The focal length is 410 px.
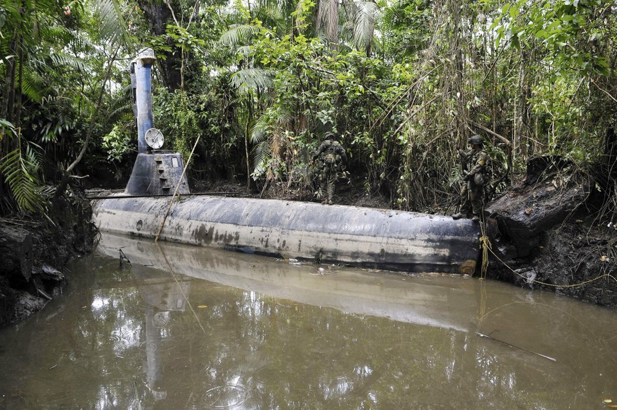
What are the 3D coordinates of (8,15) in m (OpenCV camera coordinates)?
(-3.38, -2.14, 4.63)

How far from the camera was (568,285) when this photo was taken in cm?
575

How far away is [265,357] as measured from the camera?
3879mm

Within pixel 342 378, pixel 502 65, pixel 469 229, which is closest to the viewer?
pixel 342 378

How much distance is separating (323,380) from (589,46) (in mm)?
5746

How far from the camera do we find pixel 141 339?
14.1 feet

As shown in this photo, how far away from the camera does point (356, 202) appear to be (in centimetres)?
1102

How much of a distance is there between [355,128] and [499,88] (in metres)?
3.70

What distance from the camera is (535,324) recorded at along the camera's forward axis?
4.73 metres

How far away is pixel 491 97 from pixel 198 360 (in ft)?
24.3

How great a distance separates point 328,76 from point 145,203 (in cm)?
580

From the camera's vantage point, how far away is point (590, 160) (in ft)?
19.7

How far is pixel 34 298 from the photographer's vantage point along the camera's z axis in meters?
5.21

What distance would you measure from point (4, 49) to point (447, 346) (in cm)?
648

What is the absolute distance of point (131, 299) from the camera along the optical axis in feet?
18.6

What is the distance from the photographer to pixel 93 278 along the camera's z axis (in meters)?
6.69

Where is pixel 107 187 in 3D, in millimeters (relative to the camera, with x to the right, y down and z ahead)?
(-8226, -708, 16781)

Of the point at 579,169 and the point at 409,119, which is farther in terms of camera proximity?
the point at 409,119

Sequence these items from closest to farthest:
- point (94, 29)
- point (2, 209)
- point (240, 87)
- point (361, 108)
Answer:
point (2, 209) → point (361, 108) → point (240, 87) → point (94, 29)

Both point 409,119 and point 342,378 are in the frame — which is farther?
point 409,119

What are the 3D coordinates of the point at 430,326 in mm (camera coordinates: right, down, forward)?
(1397, 1401, 4715)

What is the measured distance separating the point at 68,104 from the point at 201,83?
25.4ft

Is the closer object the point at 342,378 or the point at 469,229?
the point at 342,378
